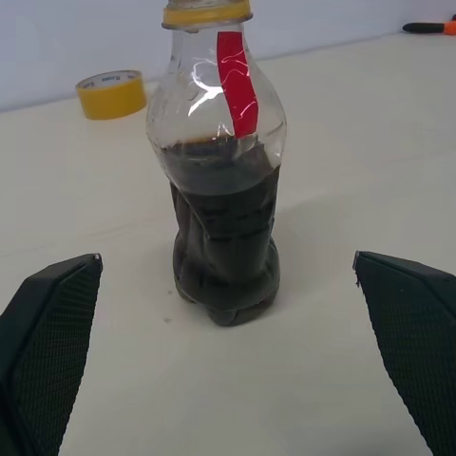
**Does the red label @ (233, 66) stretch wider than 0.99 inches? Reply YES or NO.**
NO

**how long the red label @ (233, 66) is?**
roughly 1.4 inches

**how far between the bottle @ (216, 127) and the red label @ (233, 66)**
roughly 0.9 inches

